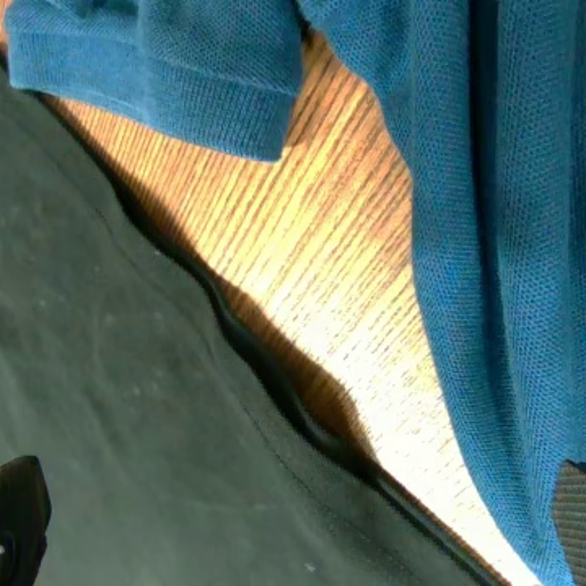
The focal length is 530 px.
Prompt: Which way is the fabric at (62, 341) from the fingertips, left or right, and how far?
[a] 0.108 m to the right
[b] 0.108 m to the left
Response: [b] 0.108 m to the left

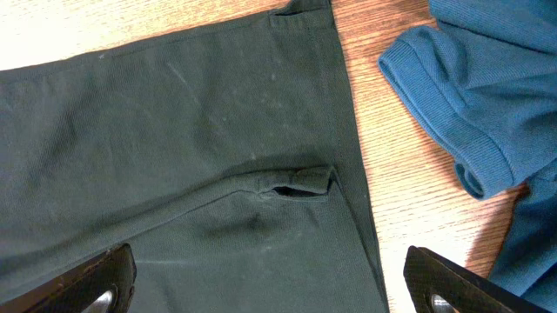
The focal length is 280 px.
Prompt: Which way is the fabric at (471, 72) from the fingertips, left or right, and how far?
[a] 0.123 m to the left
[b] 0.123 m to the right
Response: [b] 0.123 m to the right

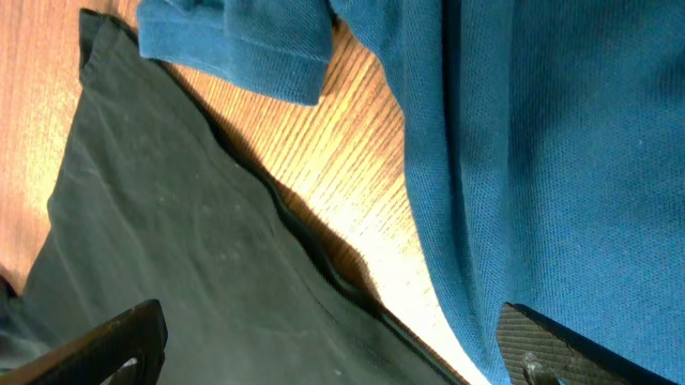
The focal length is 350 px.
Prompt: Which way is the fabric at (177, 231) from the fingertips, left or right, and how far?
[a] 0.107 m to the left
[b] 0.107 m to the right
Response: [a] 0.107 m to the left

